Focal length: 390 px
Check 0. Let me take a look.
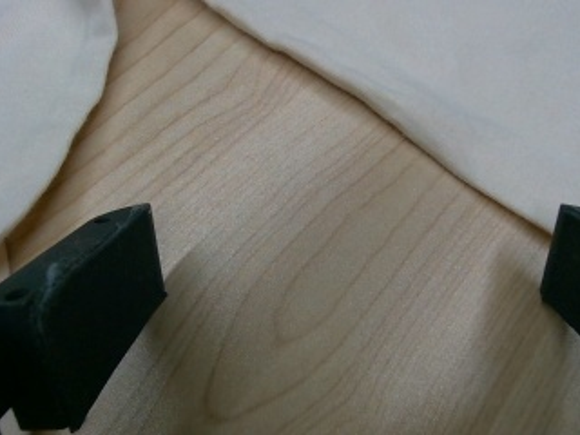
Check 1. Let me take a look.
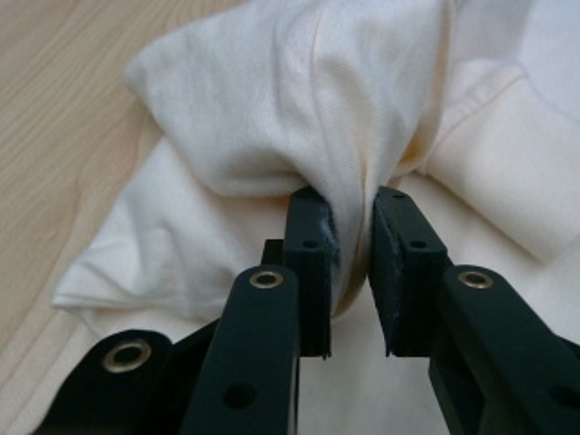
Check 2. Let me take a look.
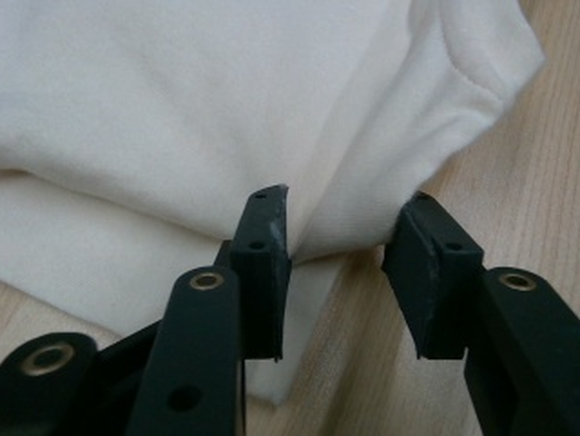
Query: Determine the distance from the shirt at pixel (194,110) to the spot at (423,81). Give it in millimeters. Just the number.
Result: 68
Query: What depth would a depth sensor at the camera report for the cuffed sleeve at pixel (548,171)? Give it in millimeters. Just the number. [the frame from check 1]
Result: 113
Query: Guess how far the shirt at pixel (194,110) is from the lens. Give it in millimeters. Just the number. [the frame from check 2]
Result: 119
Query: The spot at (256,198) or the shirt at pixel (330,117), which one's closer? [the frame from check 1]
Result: shirt at pixel (330,117)
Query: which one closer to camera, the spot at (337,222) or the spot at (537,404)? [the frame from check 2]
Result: spot at (537,404)
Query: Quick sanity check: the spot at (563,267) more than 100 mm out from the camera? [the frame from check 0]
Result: no
